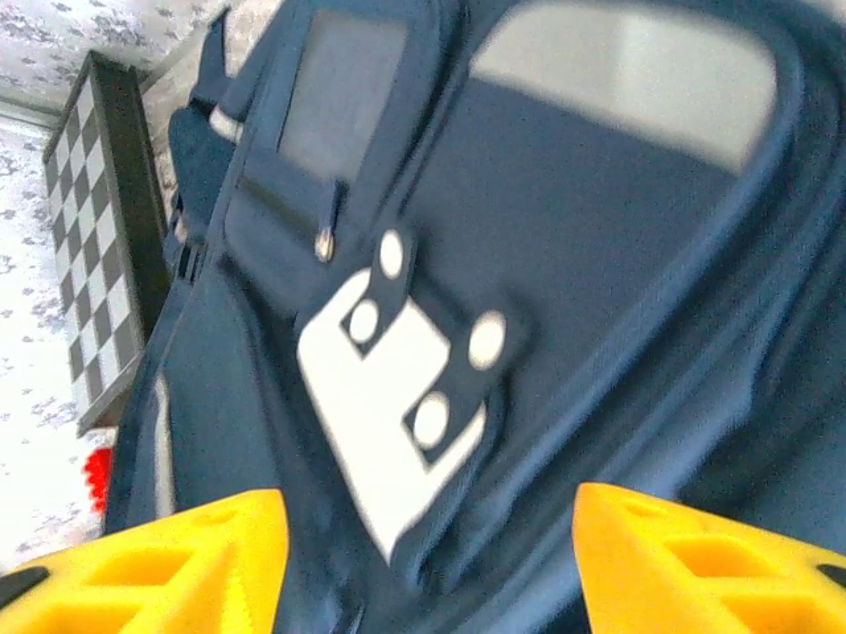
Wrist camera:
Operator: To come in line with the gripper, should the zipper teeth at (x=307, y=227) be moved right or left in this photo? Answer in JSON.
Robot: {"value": "right"}
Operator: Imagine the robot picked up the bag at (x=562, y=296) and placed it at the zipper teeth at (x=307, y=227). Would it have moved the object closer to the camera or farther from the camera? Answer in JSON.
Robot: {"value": "farther"}
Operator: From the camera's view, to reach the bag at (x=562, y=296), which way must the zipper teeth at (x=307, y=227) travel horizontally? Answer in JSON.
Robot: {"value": "right"}
